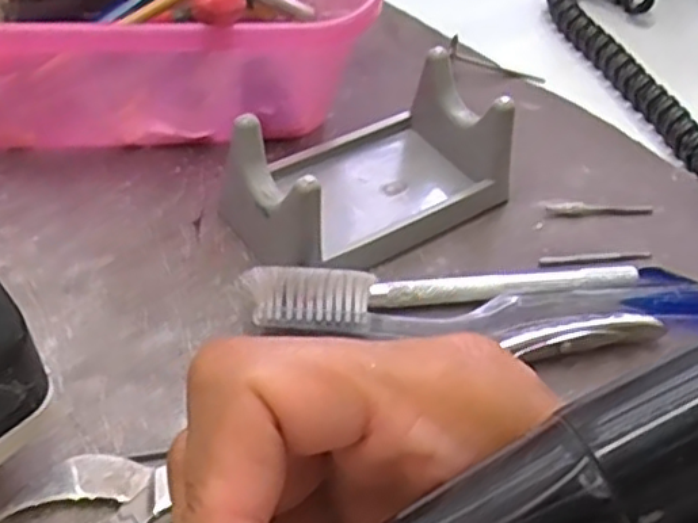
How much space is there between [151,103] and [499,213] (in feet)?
0.451

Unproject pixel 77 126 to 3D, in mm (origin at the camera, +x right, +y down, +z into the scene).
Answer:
(-101, -50, 301)

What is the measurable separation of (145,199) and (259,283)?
0.227ft

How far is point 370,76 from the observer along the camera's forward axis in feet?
1.172

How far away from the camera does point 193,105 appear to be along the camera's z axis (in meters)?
0.305

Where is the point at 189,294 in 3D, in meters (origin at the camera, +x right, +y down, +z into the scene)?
(-0.052, 0.011, 0.261)

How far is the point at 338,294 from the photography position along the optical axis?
247 mm

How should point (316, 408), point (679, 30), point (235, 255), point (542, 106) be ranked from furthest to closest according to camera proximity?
1. point (679, 30)
2. point (542, 106)
3. point (235, 255)
4. point (316, 408)

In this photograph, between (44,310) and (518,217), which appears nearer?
(44,310)

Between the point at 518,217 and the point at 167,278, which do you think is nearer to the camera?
the point at 167,278

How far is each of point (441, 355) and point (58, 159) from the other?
0.695 feet

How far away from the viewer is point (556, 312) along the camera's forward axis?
0.259m

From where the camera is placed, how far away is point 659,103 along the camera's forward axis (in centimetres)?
34.8

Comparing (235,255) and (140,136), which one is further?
(140,136)

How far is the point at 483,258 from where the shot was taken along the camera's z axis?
0.928 feet

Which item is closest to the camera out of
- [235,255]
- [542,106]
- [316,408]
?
[316,408]

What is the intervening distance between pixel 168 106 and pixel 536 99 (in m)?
0.158

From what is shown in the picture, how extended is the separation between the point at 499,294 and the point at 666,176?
0.356 ft

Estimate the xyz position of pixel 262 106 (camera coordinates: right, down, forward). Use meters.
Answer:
(-0.033, -0.058, 0.303)

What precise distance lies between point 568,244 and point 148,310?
14.8 centimetres

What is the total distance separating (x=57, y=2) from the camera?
32.4 centimetres

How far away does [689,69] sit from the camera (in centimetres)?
40.0

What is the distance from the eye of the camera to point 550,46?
40.1 cm
